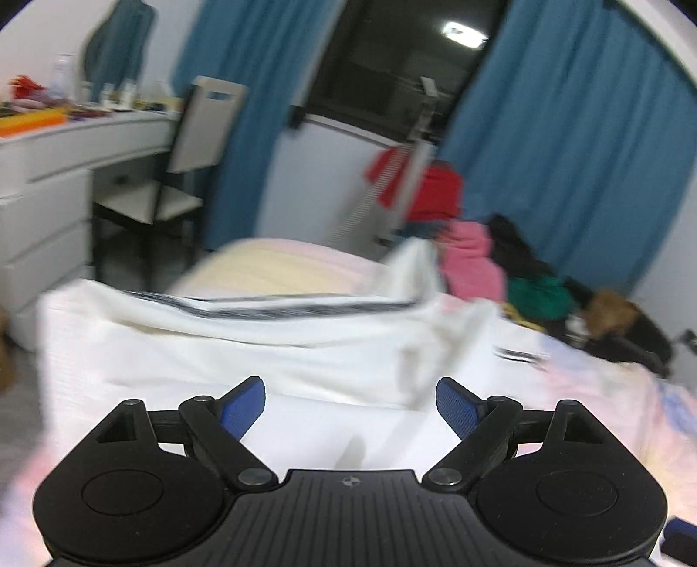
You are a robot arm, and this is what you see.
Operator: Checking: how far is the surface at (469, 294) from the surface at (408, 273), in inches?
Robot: 33 in
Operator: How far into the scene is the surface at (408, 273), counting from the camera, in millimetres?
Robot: 513 mm
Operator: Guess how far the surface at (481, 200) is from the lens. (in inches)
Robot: 62 in
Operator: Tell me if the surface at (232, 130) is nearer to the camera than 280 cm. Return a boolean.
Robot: true
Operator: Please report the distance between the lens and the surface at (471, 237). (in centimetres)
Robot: 142 cm
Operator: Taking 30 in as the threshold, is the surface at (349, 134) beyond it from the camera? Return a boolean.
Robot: true
